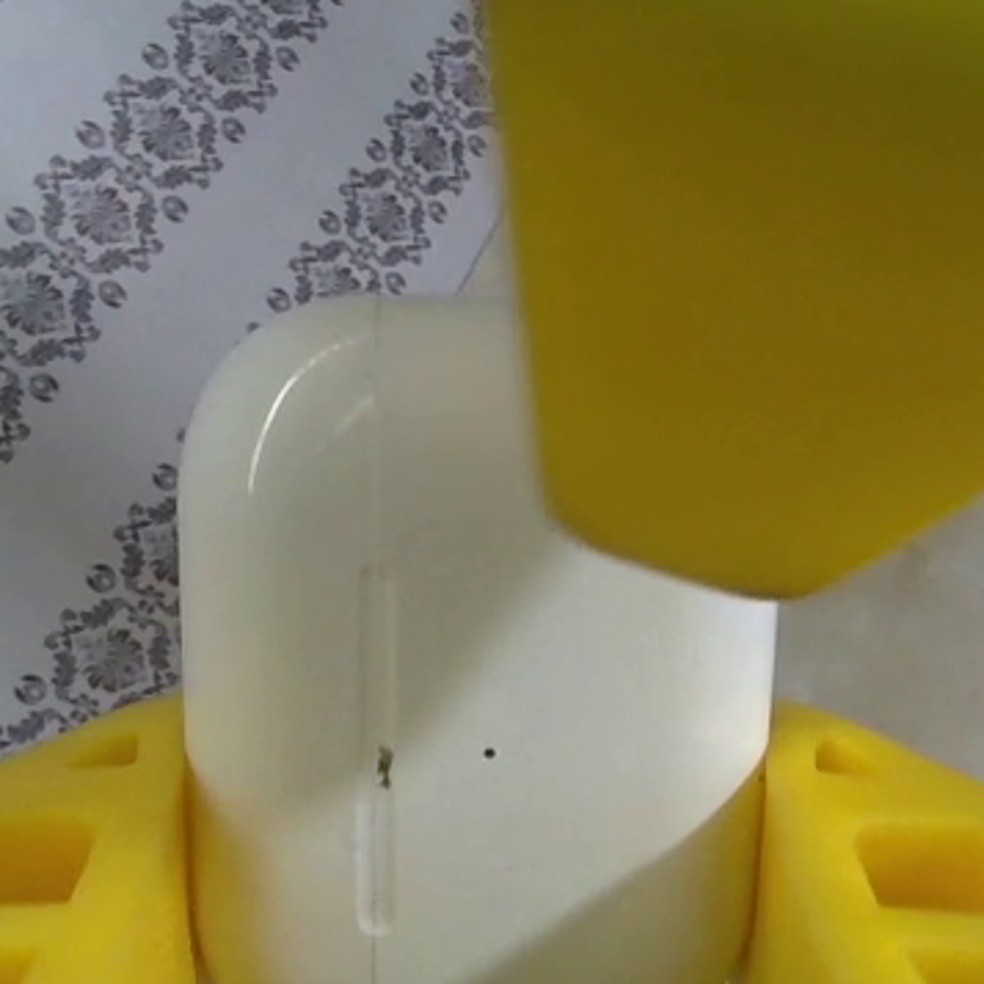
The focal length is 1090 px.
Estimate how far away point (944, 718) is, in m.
0.32
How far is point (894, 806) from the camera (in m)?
0.07
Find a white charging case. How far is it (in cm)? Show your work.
Position in the image: (478, 737)
Endpoints: (186, 664), (773, 664)
Size in pixels = 773 − 186 = 587 px
Real size ≈ 4.1 cm
Depth = focal length × real size ÷ size in pixels = 1090 × 4.1 ÷ 587 = 7.6 cm
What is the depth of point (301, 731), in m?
0.07
